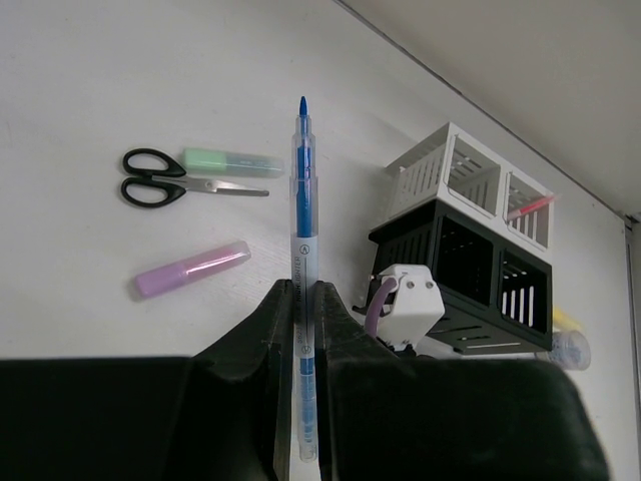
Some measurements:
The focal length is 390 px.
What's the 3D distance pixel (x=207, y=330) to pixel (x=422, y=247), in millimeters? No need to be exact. roughly 237 mm
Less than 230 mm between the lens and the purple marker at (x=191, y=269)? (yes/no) no
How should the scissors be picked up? by the handles, blades closed
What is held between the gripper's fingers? a blue marker pen
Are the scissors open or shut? The scissors are shut.
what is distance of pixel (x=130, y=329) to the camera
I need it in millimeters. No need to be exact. roughly 363 mm
